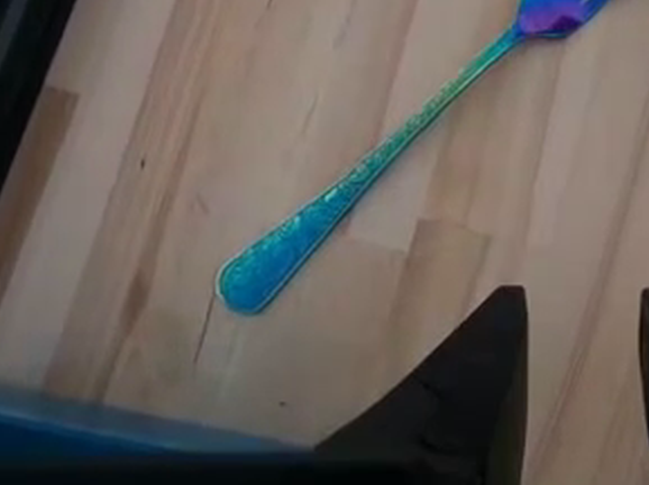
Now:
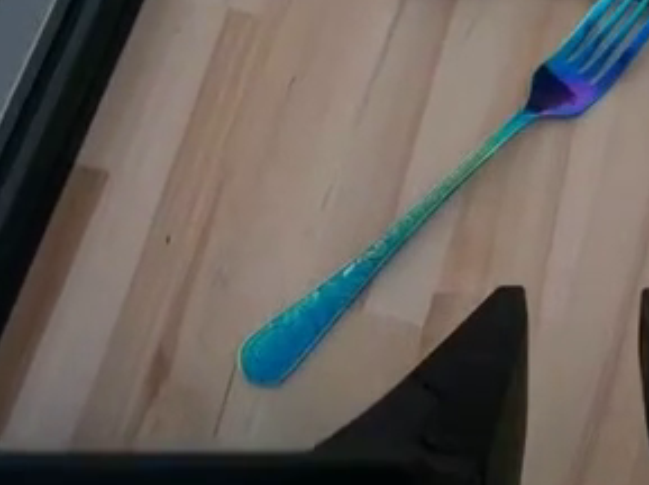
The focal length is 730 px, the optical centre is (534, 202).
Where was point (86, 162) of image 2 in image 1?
[55, 83]
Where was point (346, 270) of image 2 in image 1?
[328, 195]
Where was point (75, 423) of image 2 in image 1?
[52, 350]
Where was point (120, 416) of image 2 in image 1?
[98, 341]
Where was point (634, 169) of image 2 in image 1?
[625, 91]
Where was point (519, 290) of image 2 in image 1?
on the gripper
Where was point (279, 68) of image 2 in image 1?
out of view
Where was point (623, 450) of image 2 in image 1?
[610, 374]
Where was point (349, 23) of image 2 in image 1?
out of view
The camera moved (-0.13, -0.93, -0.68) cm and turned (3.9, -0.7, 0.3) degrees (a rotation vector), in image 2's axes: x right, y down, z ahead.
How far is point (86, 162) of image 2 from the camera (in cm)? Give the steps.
Same point in image 1: (55, 83)
Lens distortion: too large to triangulate
Depth by eye ≈ 28.4 cm
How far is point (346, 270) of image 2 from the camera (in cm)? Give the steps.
Same point in image 1: (328, 195)
Lens distortion: small
Without the rotation = (328, 195) rotated by (-3.9, 0.7, -0.3) degrees = (337, 246)
Shift in y = 246 - 270 = -24 px
Pixels from centre = 246 - 202 = 44 px
Depth = (focal length * move down - pixels from centre * move ahead) / shift = (730 * (-0.93) - 44 * (-0.68)) / (-24) = (-678.9 - (-29.92)) / (-24) = -648.98 / (-24) = 27.0 cm
